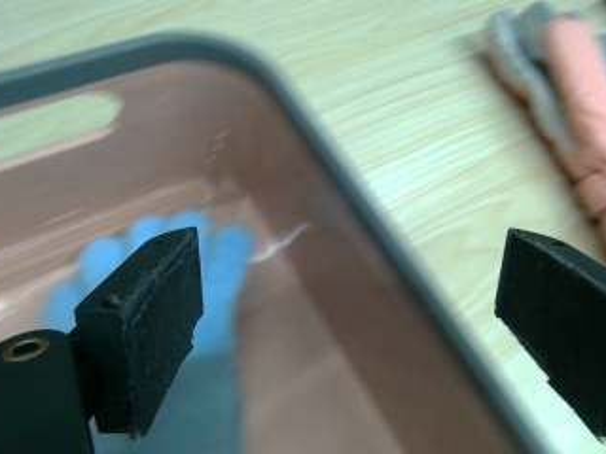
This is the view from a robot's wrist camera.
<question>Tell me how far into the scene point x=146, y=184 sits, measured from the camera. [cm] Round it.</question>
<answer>Around 20 cm</answer>
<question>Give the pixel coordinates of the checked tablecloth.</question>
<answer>Can't see any checked tablecloth</answer>
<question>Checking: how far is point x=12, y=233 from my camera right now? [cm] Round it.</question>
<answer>Around 19 cm</answer>
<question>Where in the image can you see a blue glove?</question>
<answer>x=222, y=292</answer>
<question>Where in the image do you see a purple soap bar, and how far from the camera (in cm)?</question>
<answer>Not in this picture</answer>
